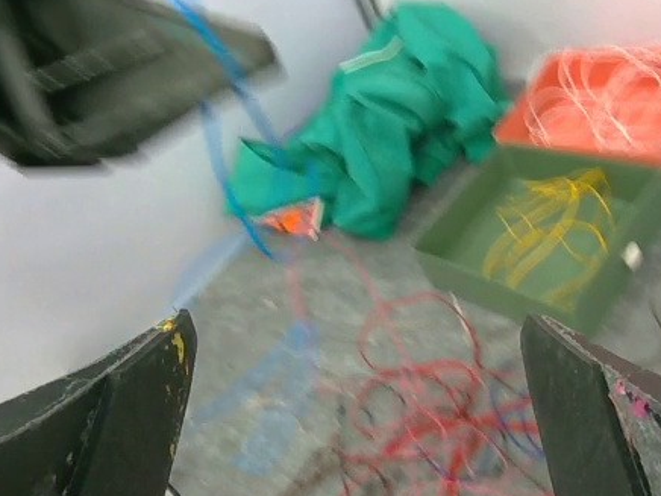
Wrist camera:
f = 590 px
Prompt: Find a green box and give the pixel. Answer "skip" if you can't see it.
Response: (551, 232)

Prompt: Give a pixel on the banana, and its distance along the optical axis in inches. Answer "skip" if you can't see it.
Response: skip

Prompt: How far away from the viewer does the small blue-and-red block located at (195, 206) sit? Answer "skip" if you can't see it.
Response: skip

